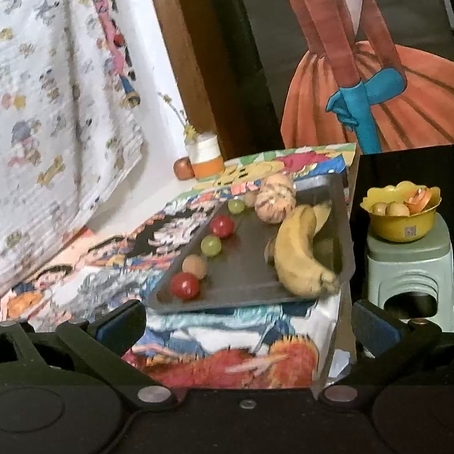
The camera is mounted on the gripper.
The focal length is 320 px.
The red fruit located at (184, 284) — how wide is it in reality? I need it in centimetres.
~3.1cm
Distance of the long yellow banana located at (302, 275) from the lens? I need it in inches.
~8.7in
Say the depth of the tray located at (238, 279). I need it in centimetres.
~32.4cm
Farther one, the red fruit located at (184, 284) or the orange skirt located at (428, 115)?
the orange skirt
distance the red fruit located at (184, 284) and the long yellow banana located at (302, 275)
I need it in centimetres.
~13.1cm
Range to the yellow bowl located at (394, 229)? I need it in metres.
~0.719m
